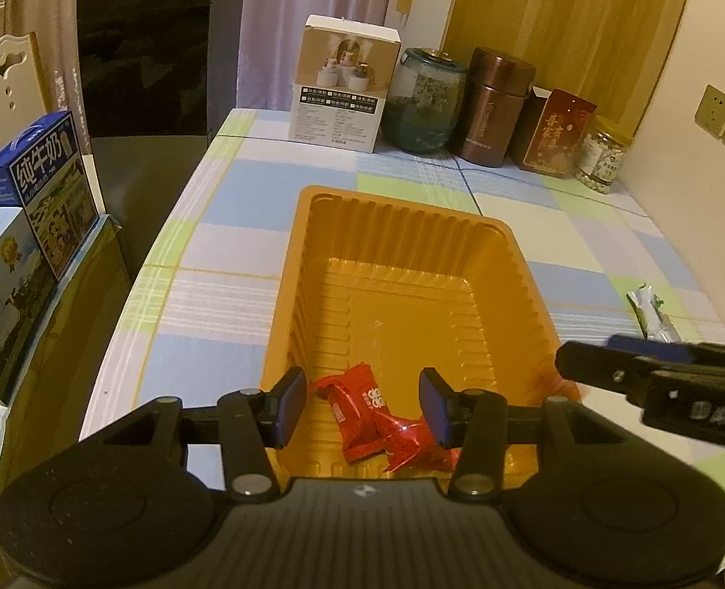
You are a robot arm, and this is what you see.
closer to viewer the point at 107,385 vs the point at 310,229: point at 107,385
camera range to the point at 103,96 (inches): 23
distance camera to the point at 142,124 (inches): 26
Euclidean the point at 302,470–the point at 107,385 (inches): 6
camera range to the point at 574,417 (inches): 3
nearest pick (the point at 302,470, the point at 428,329): point at 302,470
dist the point at 103,96 to the point at 574,417 (inches): 36
range the point at 142,124 to the point at 428,329 (inches): 29
